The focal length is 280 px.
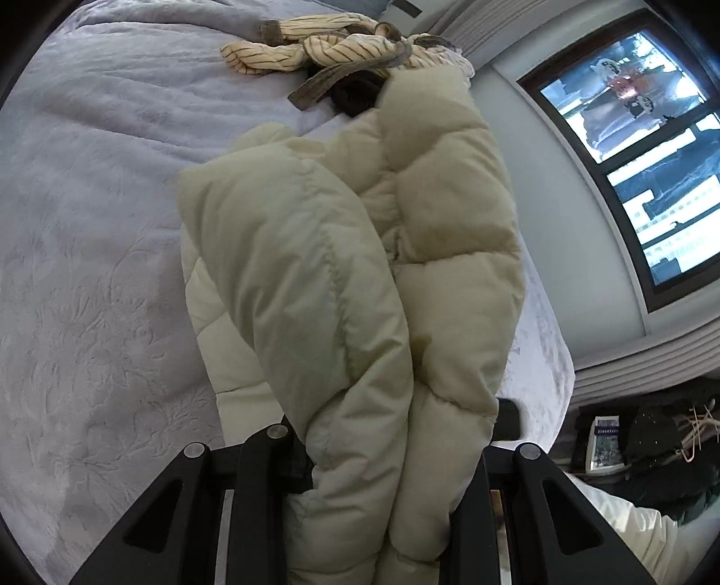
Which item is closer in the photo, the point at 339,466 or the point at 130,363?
the point at 339,466

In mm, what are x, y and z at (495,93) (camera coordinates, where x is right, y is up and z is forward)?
(645, 1035, 936)

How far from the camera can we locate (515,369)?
1.365ft

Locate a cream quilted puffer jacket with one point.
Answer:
(351, 251)

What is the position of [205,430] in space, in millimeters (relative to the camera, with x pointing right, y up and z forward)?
(-110, -87, 158)

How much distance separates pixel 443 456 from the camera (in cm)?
6.0

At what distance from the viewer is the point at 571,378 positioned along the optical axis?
514 millimetres

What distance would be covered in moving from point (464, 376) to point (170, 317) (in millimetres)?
196

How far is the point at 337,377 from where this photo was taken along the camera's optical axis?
0.065 meters

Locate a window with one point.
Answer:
(638, 149)

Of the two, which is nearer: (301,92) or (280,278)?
(280,278)

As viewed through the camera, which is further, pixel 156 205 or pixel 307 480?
pixel 156 205

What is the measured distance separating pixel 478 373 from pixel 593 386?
100.0 centimetres

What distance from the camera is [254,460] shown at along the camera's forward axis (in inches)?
2.59

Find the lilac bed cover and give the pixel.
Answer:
(89, 225)

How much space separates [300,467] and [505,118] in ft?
4.680

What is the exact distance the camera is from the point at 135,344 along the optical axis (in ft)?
0.478

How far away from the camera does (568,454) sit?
697 mm

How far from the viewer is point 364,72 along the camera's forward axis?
355 millimetres

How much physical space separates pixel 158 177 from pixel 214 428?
0.232 meters
